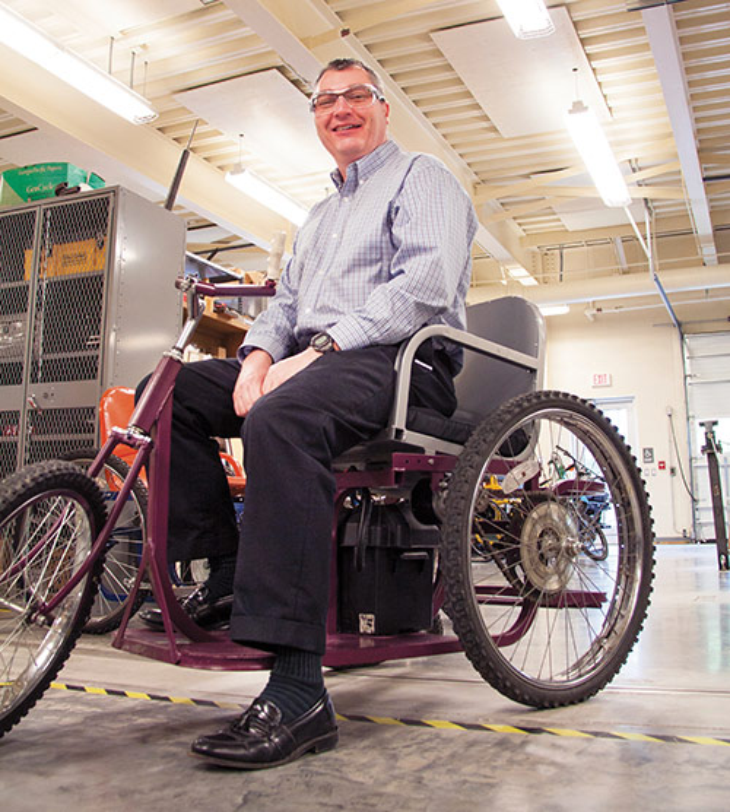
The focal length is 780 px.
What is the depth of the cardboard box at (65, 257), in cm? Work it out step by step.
Opposite edges: (23, 265), (106, 253)
True size ≈ 38.5 cm
Size in pixels = sqrt((106 - 23)^2 + (265 - 253)^2) = 84 px
Distance = focal length * true size / size in pixels = 780 * 38.5 / 84 = 357.5 cm
